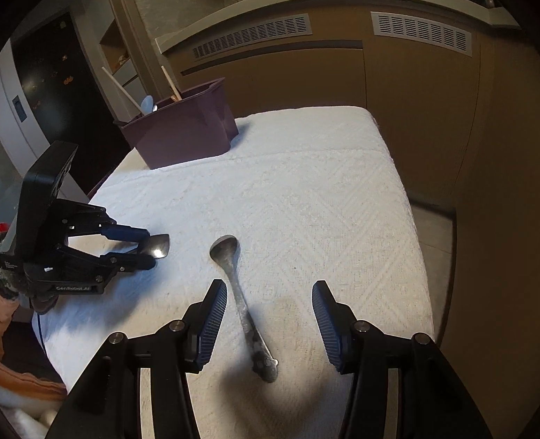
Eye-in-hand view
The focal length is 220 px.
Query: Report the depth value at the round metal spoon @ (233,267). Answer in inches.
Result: Roughly 7.0 inches.
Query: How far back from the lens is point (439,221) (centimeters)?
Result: It's 68.7 centimeters away.
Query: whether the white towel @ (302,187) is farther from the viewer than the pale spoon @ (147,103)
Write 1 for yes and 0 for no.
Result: 0
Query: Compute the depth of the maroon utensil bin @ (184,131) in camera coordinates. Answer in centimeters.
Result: Approximately 28.5 centimeters.
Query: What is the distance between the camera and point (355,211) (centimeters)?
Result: Point (355,211) sits about 18.8 centimeters away.
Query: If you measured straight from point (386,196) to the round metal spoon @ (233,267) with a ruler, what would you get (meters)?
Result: My estimate is 0.162 meters.
